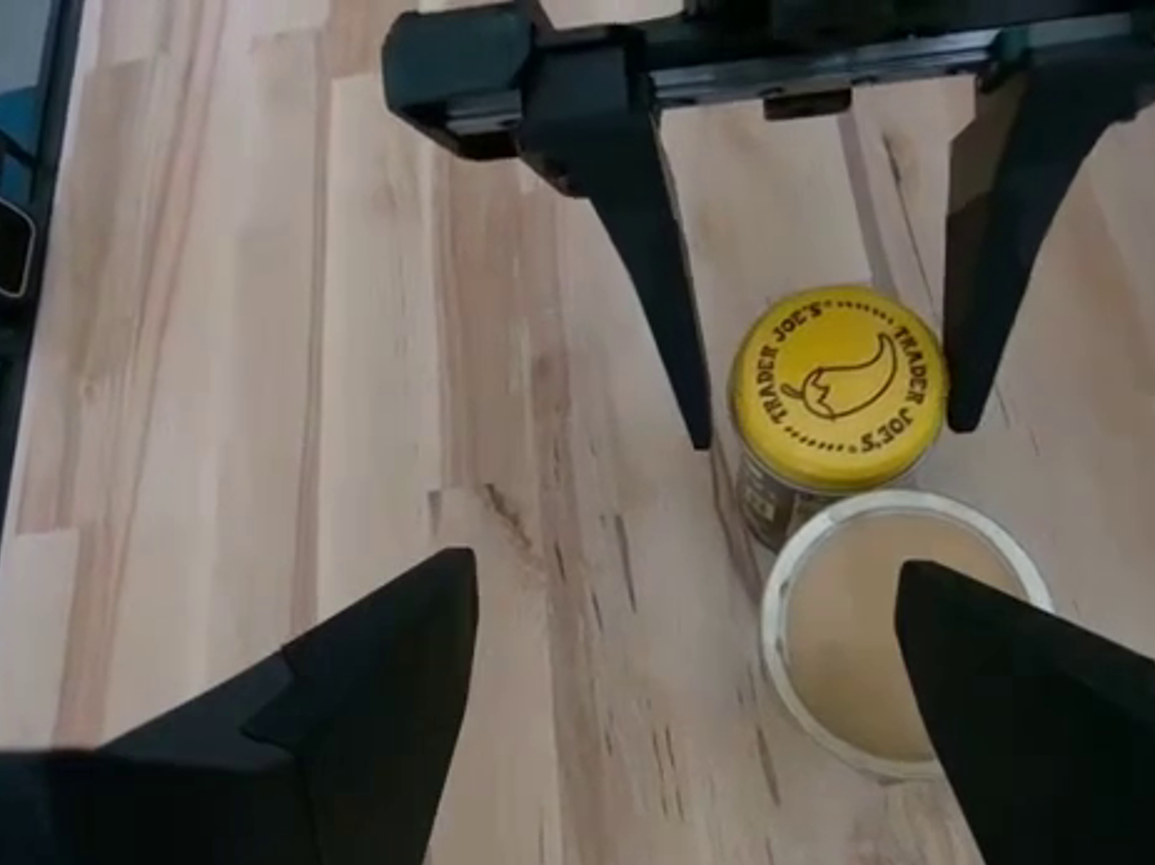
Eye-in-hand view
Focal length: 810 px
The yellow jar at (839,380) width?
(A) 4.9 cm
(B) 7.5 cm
A
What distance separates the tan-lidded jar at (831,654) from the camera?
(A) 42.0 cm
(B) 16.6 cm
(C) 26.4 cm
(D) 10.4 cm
B
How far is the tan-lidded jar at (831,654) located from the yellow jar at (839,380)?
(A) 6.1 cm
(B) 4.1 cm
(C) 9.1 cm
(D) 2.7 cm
A
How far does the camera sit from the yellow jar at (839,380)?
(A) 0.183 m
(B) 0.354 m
A
